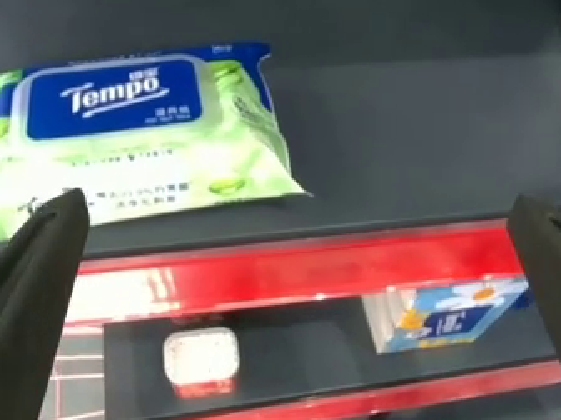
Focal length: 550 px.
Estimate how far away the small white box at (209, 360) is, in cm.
64.3
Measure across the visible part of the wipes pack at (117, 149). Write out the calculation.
Actual size ≈ 9.9 cm
Edge pixels: (103, 60), (129, 218)
Size in the image = sqrt((129 - 103)^2 + (218 - 60)^2) = 160 px
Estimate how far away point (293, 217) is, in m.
0.342
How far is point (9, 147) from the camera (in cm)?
29.6
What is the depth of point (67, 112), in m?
0.308
